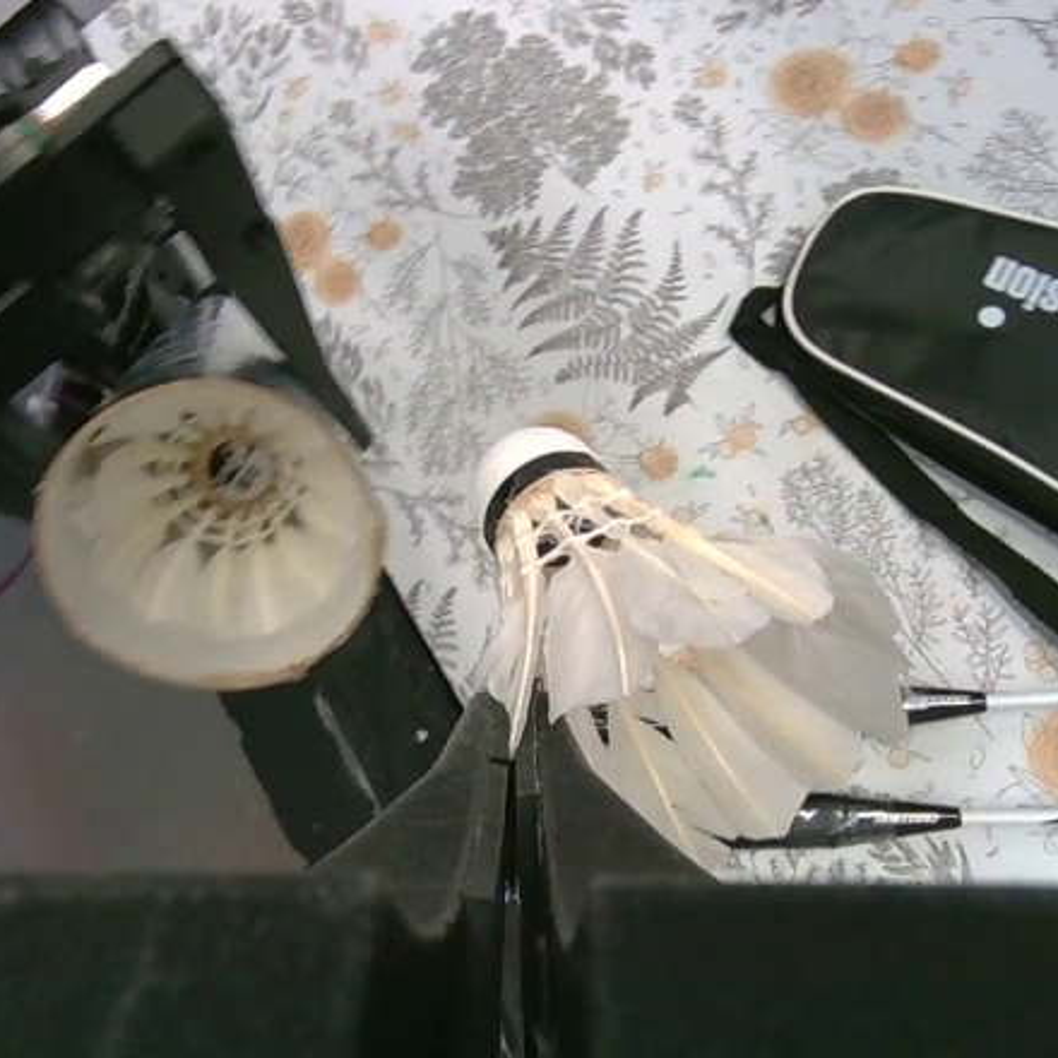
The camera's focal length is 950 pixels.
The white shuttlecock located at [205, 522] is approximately 6.7 cm in width.
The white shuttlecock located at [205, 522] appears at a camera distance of 20.6 cm.
